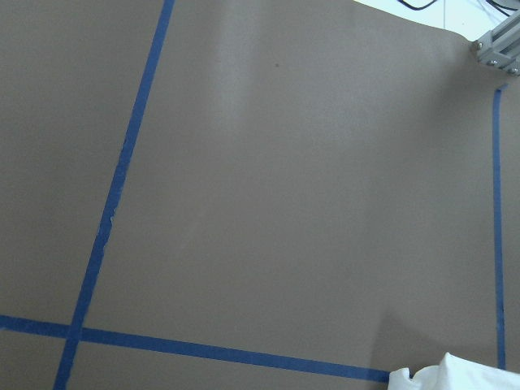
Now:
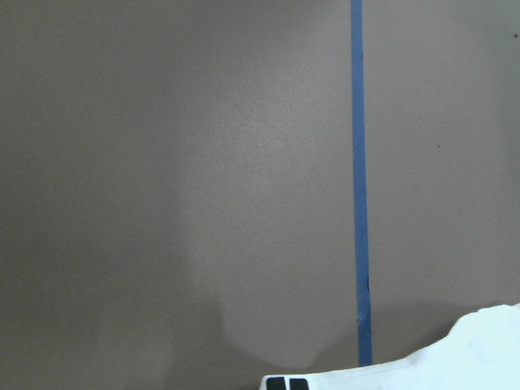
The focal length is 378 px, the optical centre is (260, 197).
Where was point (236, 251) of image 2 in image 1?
[432, 282]
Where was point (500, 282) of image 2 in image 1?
out of view
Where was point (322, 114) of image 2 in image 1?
[476, 204]
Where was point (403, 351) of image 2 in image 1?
out of view
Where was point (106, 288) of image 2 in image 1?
[375, 294]
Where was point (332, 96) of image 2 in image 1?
[481, 193]
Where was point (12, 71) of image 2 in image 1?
[332, 186]
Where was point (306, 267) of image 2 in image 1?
[468, 294]
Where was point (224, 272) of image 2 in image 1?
[427, 293]
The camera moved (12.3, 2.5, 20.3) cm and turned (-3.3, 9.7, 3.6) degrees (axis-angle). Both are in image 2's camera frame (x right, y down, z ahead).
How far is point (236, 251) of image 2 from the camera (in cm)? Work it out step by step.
Same point in image 1: (432, 282)
Lens distortion: small
Corrected for the turn = (432, 282) rotated by (3.3, -9.7, -3.6) degrees = (362, 247)
Parallax in x = 362 - 236 = 126 px
Pixels from centre = 362 - 260 = 102 px
Depth = (focal length * move right - pixels from centre * move ahead) / parallax = (378 * 12.3 - 102 * 20.3) / 126 = (4649.4 - 2070.6) / 126 = 2578.8 / 126 = 20.5 cm
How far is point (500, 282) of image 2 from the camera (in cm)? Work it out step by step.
Same point in image 1: out of view, so can't triangulate
Estimated depth ≈ 28.1 cm
